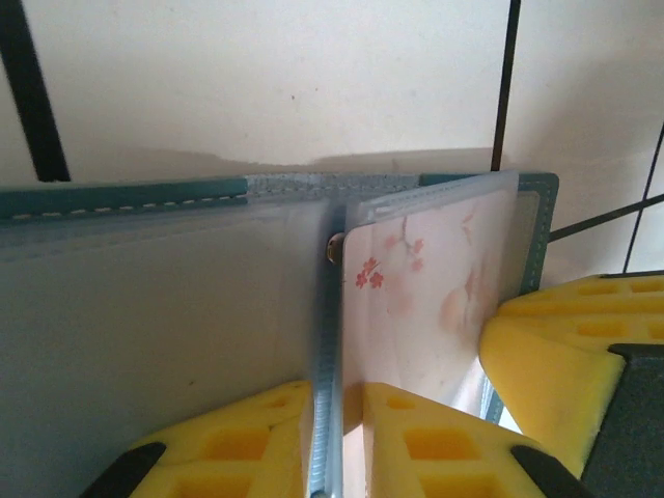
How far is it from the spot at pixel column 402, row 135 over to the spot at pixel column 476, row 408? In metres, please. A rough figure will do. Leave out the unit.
0.10
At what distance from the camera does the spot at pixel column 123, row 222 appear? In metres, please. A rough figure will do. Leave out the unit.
0.06
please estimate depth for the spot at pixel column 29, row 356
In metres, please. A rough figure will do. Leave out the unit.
0.06
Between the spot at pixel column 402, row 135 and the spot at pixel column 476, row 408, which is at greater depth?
spot at pixel column 476, row 408
